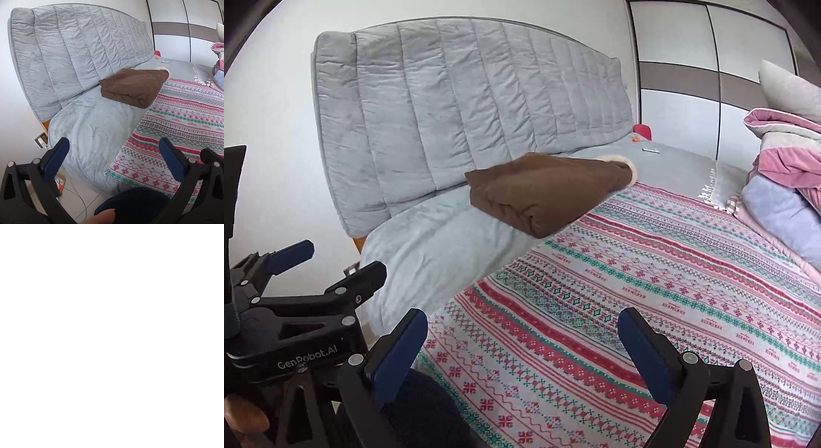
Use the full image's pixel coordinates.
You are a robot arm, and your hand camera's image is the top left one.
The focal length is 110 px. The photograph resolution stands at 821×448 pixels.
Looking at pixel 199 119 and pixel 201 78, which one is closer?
pixel 199 119

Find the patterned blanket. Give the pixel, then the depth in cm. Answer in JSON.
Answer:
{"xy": [195, 120], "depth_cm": 34.5}

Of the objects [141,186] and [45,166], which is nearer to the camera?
[45,166]

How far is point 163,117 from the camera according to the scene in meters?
0.398

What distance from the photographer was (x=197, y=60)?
1.400m

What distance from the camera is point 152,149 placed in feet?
0.957

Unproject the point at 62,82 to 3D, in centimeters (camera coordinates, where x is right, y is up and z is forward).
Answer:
(-23.5, 13.8, 44.3)

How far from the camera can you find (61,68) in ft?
1.406

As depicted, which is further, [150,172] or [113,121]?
[113,121]

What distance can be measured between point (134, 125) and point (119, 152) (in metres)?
0.134

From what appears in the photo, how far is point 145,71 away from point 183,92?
287 mm

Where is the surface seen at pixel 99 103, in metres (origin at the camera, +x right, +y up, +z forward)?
(-0.062, 0.042, 0.534)

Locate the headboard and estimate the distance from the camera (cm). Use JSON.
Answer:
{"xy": [76, 45], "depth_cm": 47.0}

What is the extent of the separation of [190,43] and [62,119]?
2419mm

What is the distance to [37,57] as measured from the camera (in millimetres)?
330

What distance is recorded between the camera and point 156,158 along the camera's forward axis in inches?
10.46

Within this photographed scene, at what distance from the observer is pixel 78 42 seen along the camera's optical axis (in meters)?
0.476

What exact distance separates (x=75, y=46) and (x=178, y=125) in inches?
24.61

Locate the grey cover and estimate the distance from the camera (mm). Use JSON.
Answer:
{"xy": [91, 127], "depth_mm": 410}

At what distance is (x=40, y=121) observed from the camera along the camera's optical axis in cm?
40.1
